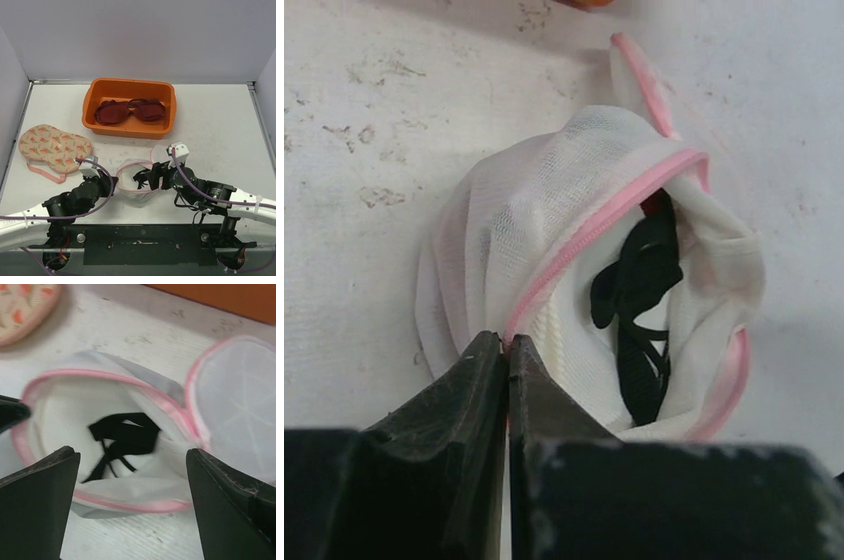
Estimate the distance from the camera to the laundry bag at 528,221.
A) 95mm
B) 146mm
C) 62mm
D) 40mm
B) 146mm
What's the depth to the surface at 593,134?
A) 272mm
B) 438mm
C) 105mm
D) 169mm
D) 169mm
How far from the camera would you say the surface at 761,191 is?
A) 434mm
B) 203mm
A) 434mm
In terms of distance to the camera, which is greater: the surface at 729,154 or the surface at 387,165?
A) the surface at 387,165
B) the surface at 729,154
B) the surface at 729,154
